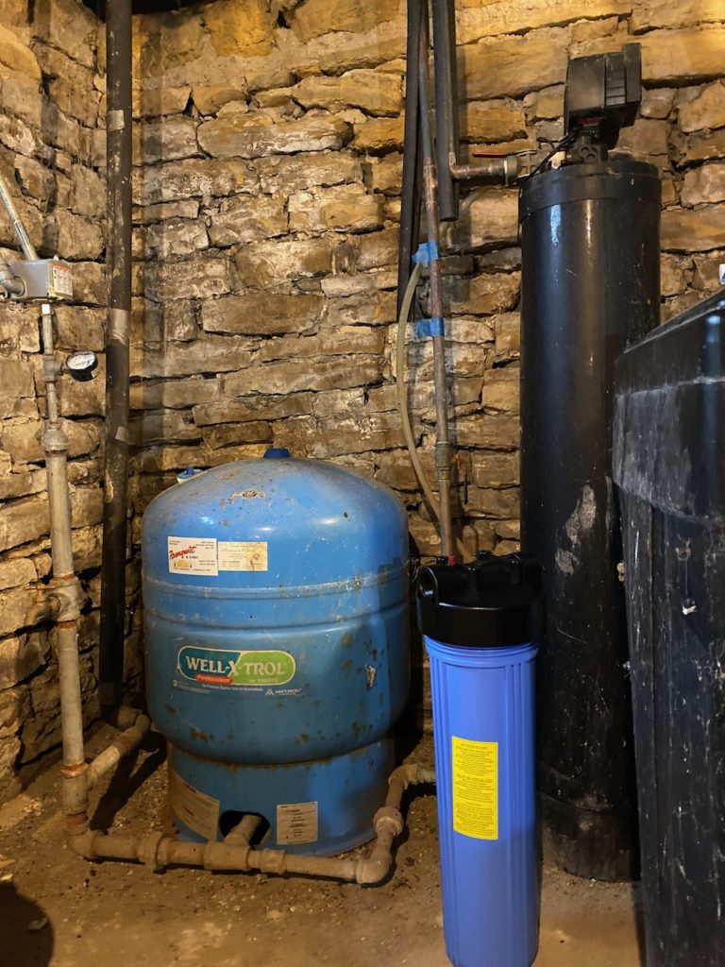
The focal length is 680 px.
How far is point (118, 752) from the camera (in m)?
1.94
